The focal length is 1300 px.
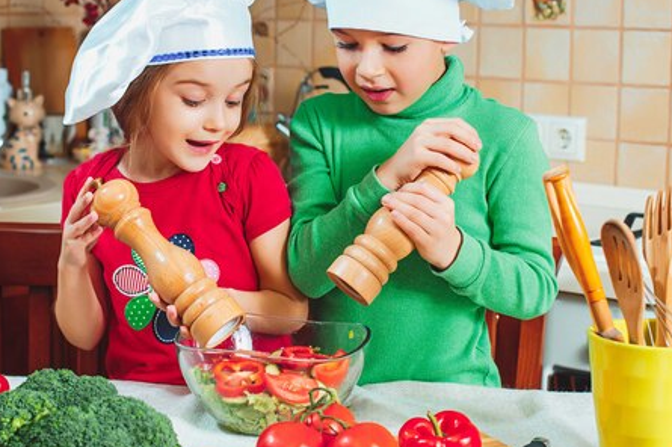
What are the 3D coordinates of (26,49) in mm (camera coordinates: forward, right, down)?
(2928, -705, -397)

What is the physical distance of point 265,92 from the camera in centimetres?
289

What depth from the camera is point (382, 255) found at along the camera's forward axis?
1247mm

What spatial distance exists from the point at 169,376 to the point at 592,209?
1117 mm

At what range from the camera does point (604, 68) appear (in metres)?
2.47

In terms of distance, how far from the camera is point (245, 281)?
1.51 m

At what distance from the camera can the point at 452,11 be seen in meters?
1.42

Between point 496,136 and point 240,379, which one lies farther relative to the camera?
point 496,136

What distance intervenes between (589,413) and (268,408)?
342 mm

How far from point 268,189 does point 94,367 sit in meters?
0.37

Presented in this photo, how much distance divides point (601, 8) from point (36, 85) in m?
1.29

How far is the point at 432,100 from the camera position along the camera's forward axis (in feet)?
4.78

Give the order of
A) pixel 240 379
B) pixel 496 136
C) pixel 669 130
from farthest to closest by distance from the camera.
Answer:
pixel 669 130, pixel 496 136, pixel 240 379

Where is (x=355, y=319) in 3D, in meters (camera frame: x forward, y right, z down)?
(1.49, 0.02, 0.11)

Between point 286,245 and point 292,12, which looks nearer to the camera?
point 286,245

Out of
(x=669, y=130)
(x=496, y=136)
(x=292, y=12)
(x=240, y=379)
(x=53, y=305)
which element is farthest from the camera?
(x=292, y=12)

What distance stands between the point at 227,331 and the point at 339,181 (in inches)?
13.2

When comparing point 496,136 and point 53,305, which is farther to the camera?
point 53,305

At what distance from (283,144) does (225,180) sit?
3.16 ft

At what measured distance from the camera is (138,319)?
1516mm

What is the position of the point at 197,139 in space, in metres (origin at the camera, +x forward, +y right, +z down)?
(1.40, -0.15, -0.09)

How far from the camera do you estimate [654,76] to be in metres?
2.42

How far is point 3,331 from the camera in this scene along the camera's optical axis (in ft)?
7.52
